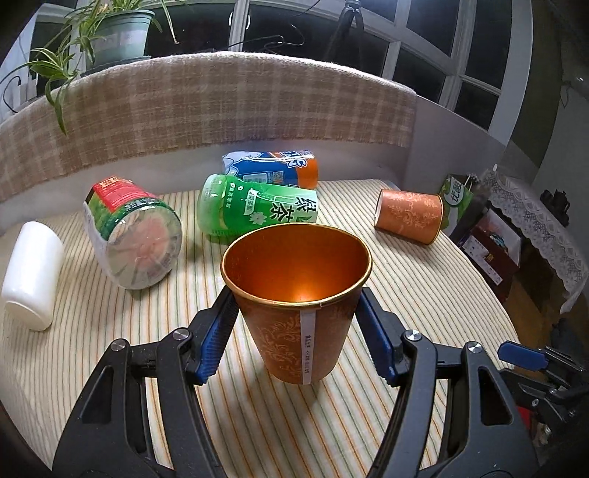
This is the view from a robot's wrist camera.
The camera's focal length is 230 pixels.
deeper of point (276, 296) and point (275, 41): Point (275, 41)
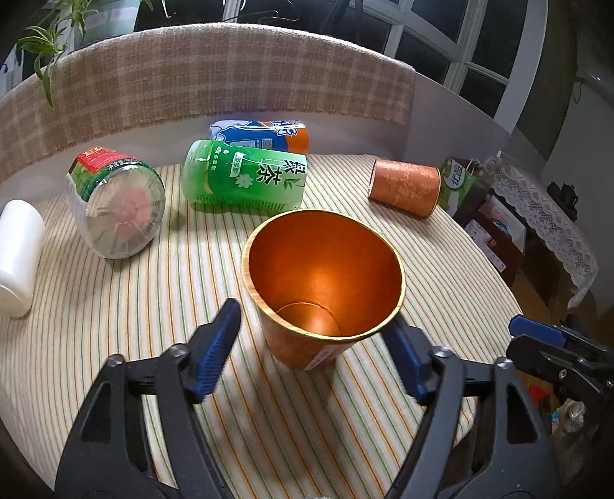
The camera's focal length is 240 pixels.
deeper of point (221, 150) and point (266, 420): Point (221, 150)
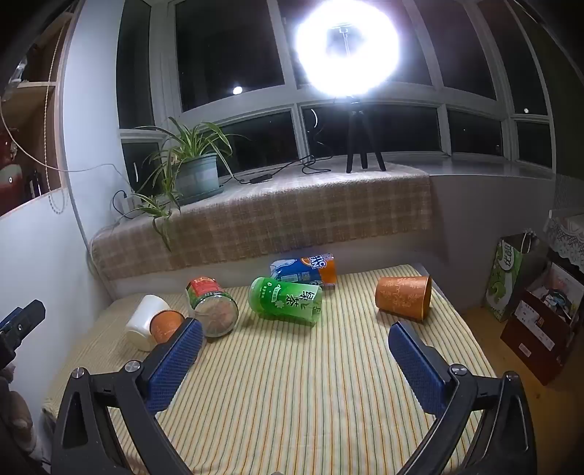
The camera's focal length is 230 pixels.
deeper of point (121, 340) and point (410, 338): Point (121, 340)
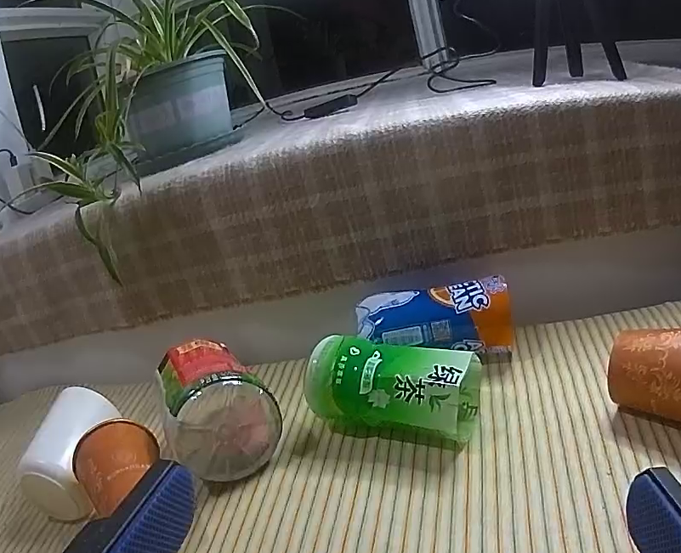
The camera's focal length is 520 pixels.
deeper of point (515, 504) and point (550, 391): Point (550, 391)
